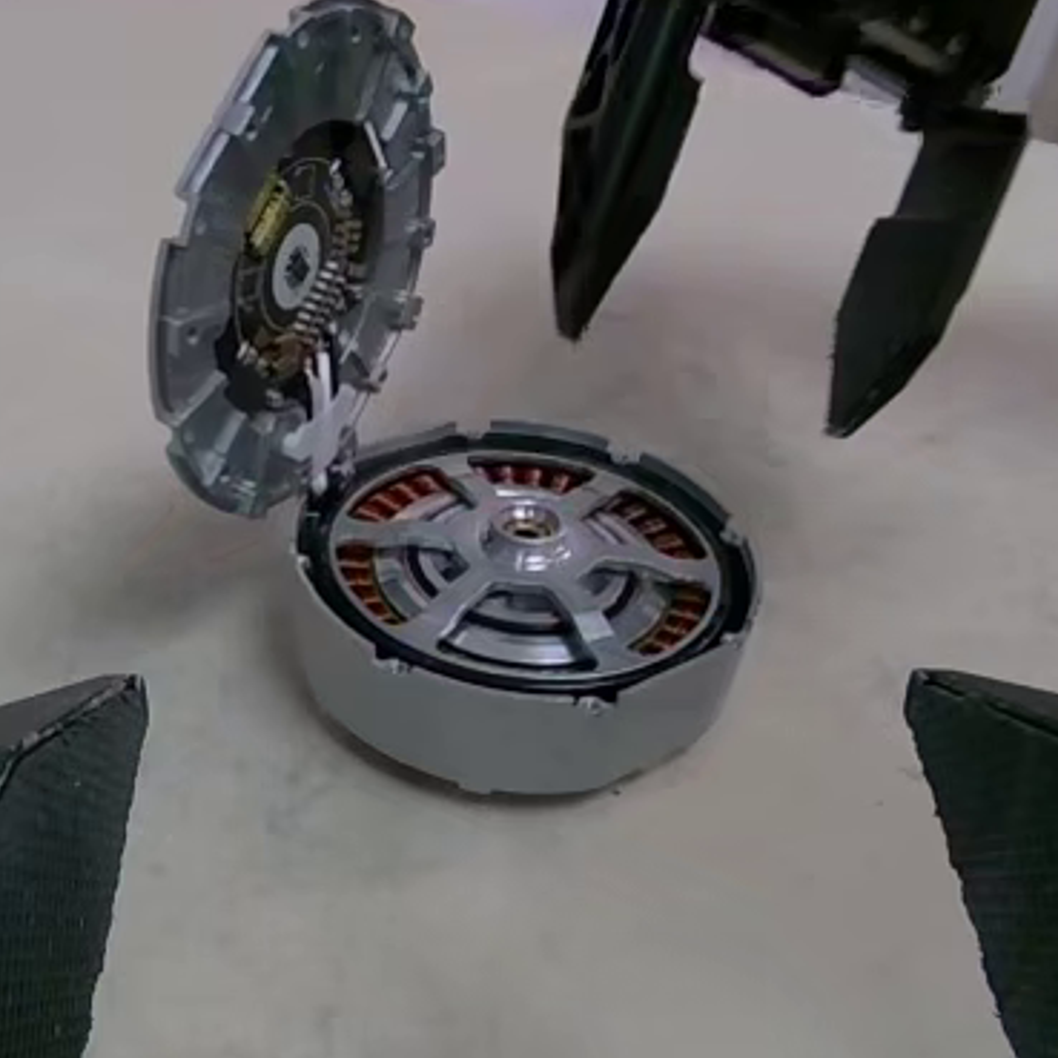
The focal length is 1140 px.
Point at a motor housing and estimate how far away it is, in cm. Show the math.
Position in the image: (460, 723)
Opposite edges: (302, 601), (752, 618)
Apparent size = sqrt((752 - 302)**2 + (618 - 601)**2) = 450 px
True size ~ 8.5 cm
Distance = focal length * true size / apparent size = 1140 * 8.5 / 450 = 21.5 cm
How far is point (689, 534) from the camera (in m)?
0.231
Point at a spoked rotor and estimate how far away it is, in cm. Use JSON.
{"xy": [531, 526], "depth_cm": 22.8}
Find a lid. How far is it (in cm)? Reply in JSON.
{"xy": [293, 245], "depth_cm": 19.9}
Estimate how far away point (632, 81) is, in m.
0.209
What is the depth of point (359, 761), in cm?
21.1
